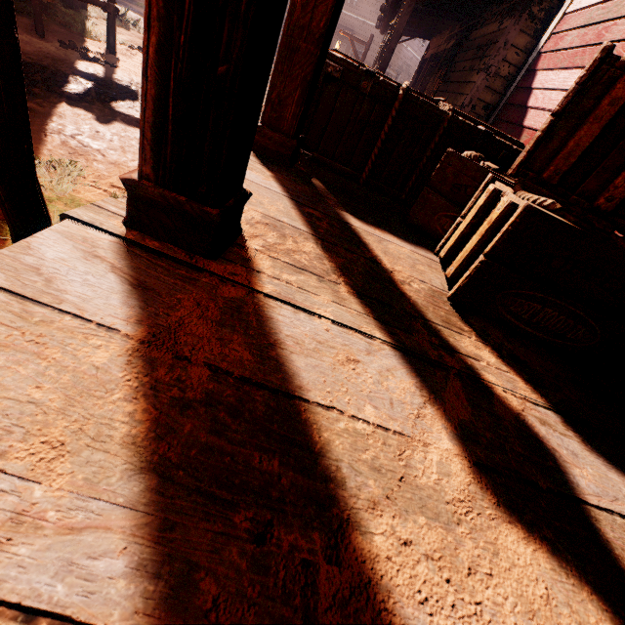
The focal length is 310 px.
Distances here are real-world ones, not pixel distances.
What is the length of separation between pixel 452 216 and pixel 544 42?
4186 mm

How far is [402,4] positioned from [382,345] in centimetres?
1002

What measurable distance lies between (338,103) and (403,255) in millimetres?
1673

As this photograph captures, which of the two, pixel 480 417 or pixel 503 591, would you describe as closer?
pixel 503 591

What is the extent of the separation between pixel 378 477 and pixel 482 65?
798 cm

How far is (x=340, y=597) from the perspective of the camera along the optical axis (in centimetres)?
58

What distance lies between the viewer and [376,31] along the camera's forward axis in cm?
2358

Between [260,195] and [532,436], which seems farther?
[260,195]

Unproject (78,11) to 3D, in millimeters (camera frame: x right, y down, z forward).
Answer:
(-7426, -9565, 9922)

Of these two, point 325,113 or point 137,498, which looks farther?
point 325,113

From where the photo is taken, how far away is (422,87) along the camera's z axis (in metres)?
11.3

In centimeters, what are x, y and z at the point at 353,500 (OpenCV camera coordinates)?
(9, 44, 73)

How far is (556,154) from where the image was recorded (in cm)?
159

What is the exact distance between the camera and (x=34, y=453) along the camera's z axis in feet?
1.89

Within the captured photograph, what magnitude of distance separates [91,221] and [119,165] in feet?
10.4

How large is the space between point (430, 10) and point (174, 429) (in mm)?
12766

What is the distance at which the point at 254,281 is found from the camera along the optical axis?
1200mm

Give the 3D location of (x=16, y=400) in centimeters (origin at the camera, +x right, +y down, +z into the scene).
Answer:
(-59, 18, 63)

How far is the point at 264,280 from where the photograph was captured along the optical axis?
1234 mm

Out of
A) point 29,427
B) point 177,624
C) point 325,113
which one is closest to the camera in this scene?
point 177,624

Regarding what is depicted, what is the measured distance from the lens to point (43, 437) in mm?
598

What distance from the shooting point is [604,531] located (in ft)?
3.08

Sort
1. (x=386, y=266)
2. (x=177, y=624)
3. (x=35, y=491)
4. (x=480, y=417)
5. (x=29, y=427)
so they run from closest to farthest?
(x=177, y=624) < (x=35, y=491) < (x=29, y=427) < (x=480, y=417) < (x=386, y=266)
